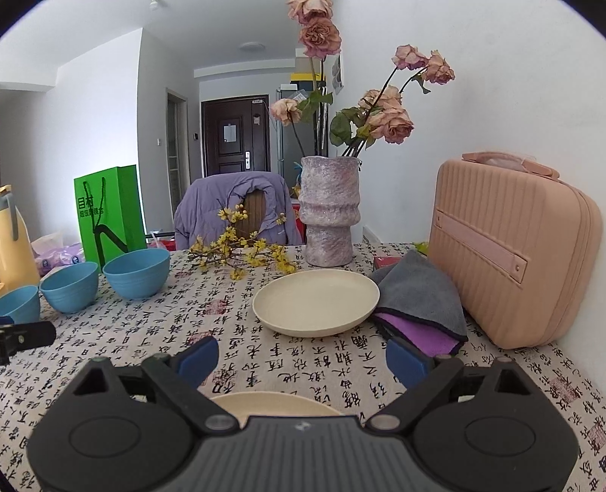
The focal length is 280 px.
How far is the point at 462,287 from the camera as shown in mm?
396

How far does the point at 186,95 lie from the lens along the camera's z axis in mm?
3398

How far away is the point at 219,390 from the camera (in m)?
0.285

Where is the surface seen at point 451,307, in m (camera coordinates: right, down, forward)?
(0.191, 0.044, 0.327)

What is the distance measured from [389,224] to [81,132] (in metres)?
3.233

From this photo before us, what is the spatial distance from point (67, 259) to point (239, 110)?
445.0 centimetres

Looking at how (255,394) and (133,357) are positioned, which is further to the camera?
(133,357)

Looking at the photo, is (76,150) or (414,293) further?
(76,150)

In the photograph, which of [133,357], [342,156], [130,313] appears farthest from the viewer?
[342,156]

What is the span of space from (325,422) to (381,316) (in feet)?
1.101

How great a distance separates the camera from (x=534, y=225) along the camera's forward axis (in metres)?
0.230

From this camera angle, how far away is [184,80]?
10.443 ft

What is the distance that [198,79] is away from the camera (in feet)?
12.105

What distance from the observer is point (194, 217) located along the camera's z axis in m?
1.203

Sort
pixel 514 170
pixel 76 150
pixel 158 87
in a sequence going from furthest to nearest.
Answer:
1. pixel 158 87
2. pixel 76 150
3. pixel 514 170

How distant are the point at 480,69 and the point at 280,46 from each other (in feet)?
12.165

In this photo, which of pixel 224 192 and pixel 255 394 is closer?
pixel 255 394

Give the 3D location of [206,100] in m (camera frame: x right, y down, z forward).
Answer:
(-1.654, -2.948, 3.953)

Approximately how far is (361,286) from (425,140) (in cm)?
60.8

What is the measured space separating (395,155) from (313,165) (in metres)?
0.678

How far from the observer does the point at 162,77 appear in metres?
2.508

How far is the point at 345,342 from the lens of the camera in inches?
14.51

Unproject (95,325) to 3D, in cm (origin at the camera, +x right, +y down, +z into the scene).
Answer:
(-36.8, 9.2, 39.3)
